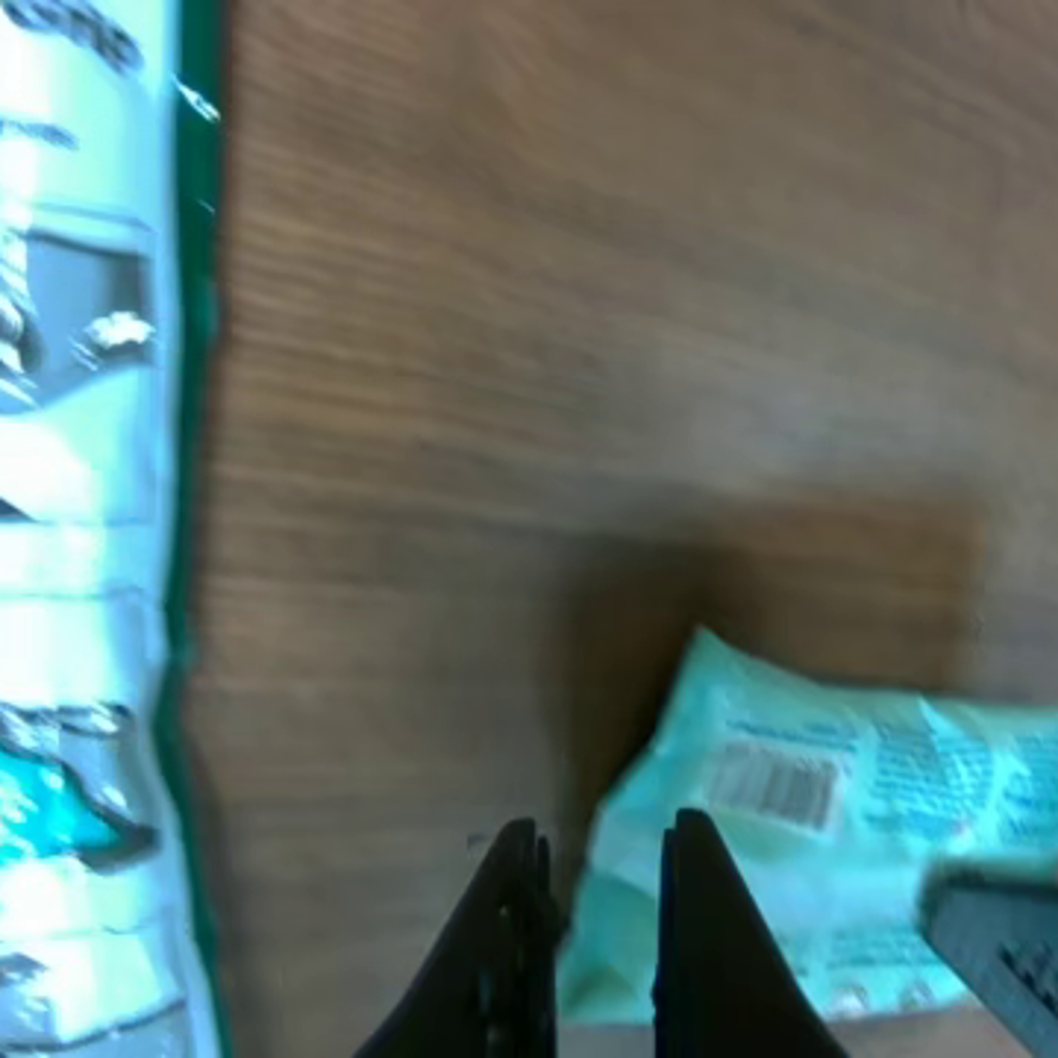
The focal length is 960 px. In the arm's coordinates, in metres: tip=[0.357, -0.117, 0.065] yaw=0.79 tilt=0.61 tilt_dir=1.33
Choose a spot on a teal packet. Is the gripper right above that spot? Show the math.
Teal packet: at (865, 789)
Where the gripper would land: (364, 663)
Offset right in the image ≈ 0.093 m
Offset up in the image ≈ -0.032 m
Image right, in the arm's axes = (cos(yaw), sin(yaw)) = (cos(0.79), sin(0.79)) = (0.704, 0.710)
Image up, in the arm's axes = (-sin(yaw), cos(yaw)) = (-0.710, 0.704)
Move = offset right · image right + offset up · image up = 0.093 · (0.704, 0.710) + (-0.032) · (-0.710, 0.704) = (0.088, 0.044) m
Goal = tip + move = (0.357, -0.117) + (0.088, 0.044) = (0.445, -0.073) m
Length of the move = √(0.088² + 0.044²) = 0.098 m
Lined up (within 0.02 m)? 0.098 ≥ 0.02, so no
